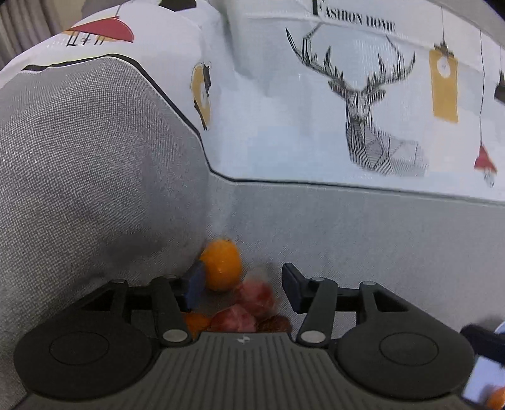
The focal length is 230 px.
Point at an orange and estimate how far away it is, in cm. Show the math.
Location: (220, 256)
Endpoints: (216, 240), (227, 290)
Size in the image = sqrt((227 - 216)^2 + (290 - 240)^2) = 51 px
Real size ≈ 4.1 cm
Distance = focal length * real size / size in the image = 230 * 4.1 / 51 = 18.5 cm
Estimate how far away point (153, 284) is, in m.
0.091
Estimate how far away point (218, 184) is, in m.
0.223
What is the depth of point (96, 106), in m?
0.093
